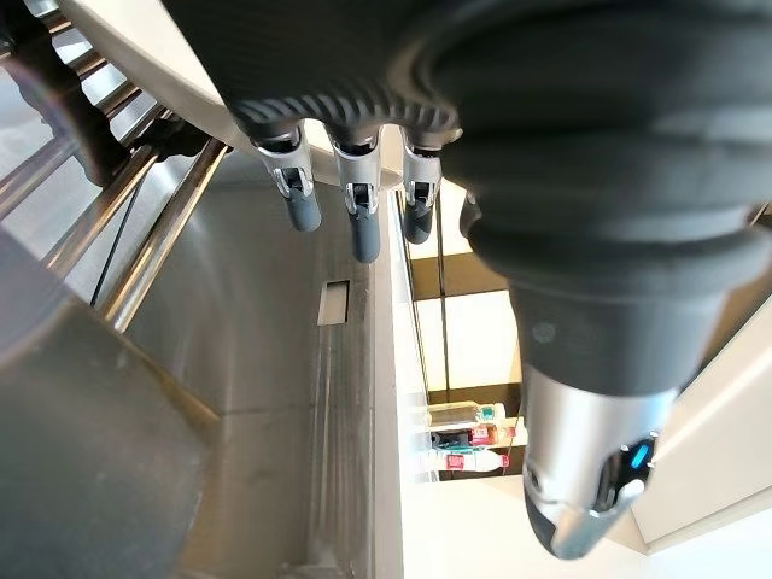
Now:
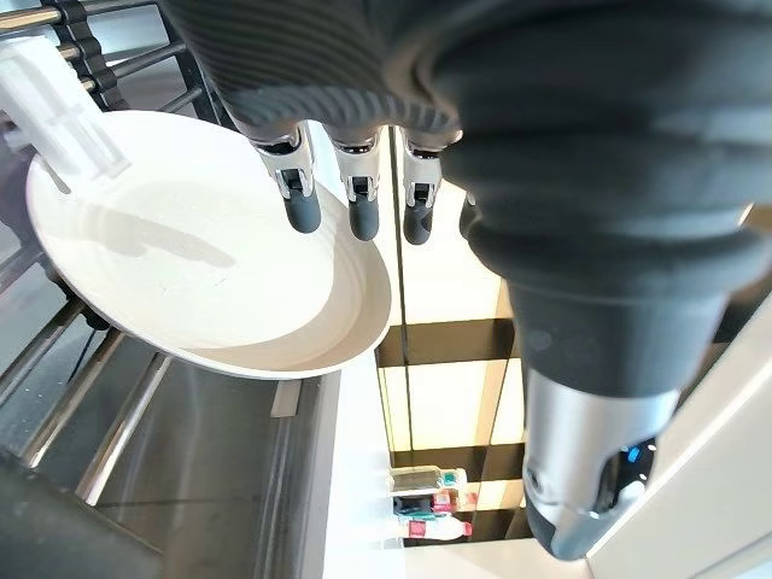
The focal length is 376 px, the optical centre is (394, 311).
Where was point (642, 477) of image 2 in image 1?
on the gripper
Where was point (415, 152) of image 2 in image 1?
on the gripper
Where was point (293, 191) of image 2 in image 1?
on the gripper
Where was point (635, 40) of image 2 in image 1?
on the gripper
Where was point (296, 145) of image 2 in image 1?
on the gripper
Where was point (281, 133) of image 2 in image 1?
on the gripper
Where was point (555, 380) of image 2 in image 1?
on the gripper
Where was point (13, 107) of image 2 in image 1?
out of view
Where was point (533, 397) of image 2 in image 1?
on the gripper
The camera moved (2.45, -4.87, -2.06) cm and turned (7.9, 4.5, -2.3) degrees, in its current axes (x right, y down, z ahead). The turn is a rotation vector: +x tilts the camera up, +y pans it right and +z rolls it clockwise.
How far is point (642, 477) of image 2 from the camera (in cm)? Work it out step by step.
In image 1: it moves with the camera, so can't triangulate
Depth ≈ 6.8 cm
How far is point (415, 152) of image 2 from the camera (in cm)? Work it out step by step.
In image 1: it moves with the camera, so can't triangulate
Depth ≈ 14.2 cm
